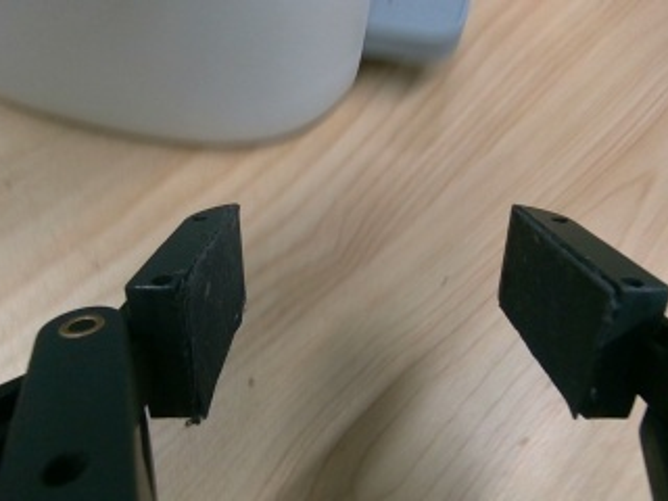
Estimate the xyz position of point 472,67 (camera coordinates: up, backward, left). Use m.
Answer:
(0.077, -0.190, -0.059)

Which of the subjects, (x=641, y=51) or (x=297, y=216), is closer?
(x=297, y=216)

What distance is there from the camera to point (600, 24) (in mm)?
207

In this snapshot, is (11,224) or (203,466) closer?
(203,466)

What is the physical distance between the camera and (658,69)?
0.194 m

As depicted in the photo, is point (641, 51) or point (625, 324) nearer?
point (625, 324)

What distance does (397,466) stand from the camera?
12.1cm

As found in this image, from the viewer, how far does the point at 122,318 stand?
7.3cm

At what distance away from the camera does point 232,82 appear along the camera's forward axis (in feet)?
0.455

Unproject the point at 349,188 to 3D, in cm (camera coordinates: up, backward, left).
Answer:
(2.2, -16.0, -0.6)

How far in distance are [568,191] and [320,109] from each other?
3.76 inches

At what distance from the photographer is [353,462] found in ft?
0.397

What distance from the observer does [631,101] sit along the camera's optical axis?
185 millimetres

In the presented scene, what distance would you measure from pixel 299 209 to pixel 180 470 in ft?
0.280

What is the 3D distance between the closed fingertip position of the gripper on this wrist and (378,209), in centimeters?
4.8

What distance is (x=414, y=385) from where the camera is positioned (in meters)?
0.131

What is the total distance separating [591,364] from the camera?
0.075 m

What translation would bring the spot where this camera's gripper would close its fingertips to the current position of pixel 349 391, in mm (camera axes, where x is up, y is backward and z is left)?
(-38, -18, 8)

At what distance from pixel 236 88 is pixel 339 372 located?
92 mm

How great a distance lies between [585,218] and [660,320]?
9.8 cm

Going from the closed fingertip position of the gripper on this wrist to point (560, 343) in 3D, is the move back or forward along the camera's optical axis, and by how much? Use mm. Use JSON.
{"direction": "back", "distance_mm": 27}

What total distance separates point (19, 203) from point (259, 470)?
0.118 m

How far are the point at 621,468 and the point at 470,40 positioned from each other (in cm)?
17.1

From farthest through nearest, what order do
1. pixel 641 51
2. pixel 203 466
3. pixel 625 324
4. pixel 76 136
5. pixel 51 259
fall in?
pixel 641 51 > pixel 76 136 > pixel 51 259 > pixel 203 466 > pixel 625 324

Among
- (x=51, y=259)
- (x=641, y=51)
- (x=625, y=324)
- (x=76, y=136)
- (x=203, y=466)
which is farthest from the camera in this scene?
(x=641, y=51)

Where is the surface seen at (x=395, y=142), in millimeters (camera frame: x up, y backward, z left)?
(40, -170, -23)

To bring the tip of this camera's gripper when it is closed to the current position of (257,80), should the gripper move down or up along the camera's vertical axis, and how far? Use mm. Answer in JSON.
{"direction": "up", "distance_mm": 54}
